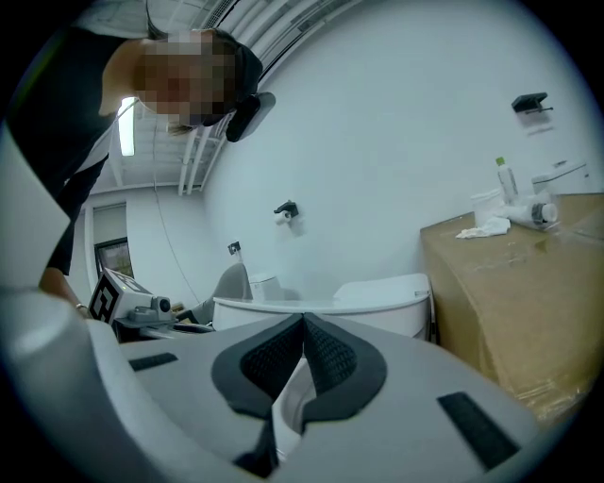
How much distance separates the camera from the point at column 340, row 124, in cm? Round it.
~73 centimeters
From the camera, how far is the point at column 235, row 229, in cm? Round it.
~181 centimeters
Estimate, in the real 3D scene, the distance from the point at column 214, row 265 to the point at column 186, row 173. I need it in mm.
~1782 millimeters
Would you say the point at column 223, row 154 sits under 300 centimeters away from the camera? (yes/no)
yes
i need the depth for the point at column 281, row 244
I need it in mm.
~1280 millimeters
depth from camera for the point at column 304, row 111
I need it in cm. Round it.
~85 centimeters
